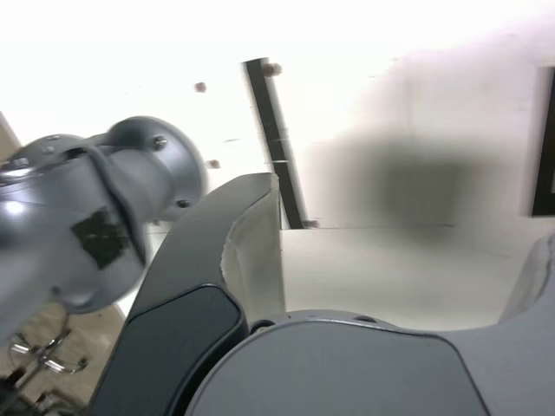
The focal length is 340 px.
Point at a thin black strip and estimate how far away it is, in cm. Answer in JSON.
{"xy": [263, 87], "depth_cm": 25.4}
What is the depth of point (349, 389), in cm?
5.0
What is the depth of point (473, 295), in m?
0.299
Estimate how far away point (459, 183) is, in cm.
25.0
